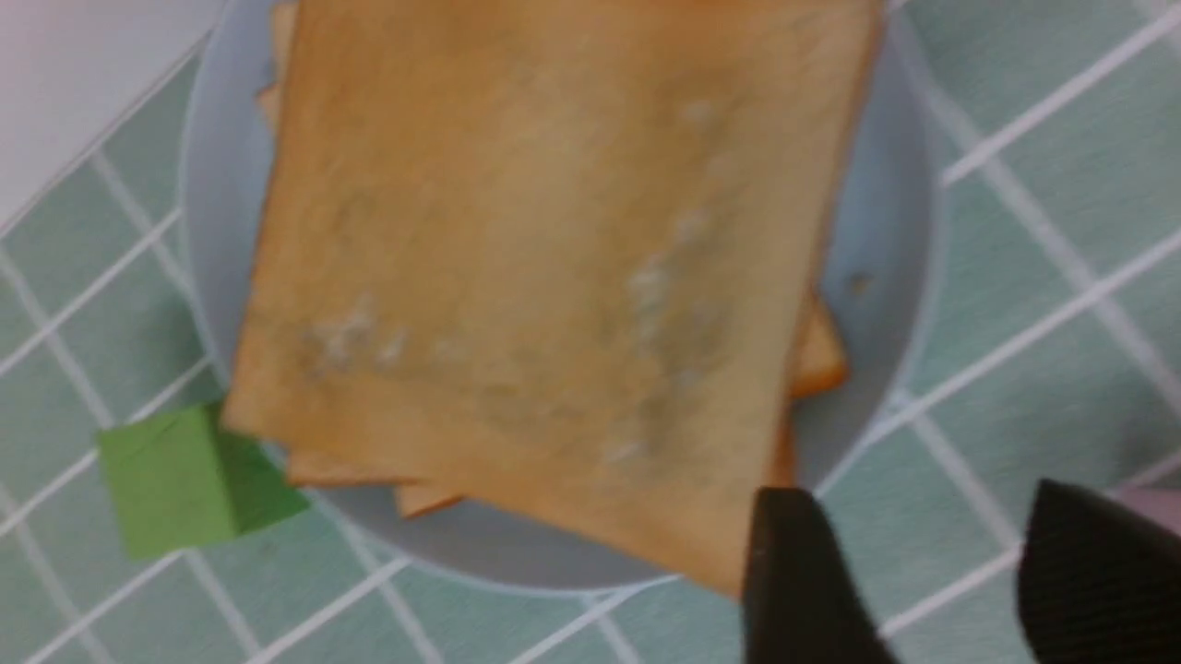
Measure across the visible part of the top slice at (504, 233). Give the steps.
True span ≈ 11.2 cm
Endpoints: (271, 184), (808, 298)
Span in pixels = sqrt((808 - 271)^2 + (298 - 184)^2) = 549 px
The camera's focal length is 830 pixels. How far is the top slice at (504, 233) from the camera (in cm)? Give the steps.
Distance from the camera = focal length * true span / span in pixels = 830 * 11.2 / 549 = 16.9 cm
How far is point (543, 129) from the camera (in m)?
0.156
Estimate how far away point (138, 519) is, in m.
0.212
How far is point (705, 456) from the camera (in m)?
0.156
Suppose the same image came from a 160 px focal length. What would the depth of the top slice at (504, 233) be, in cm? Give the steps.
Distance from the camera = focal length * true span / span in pixels = 160 * 11.2 / 549 = 3.3 cm
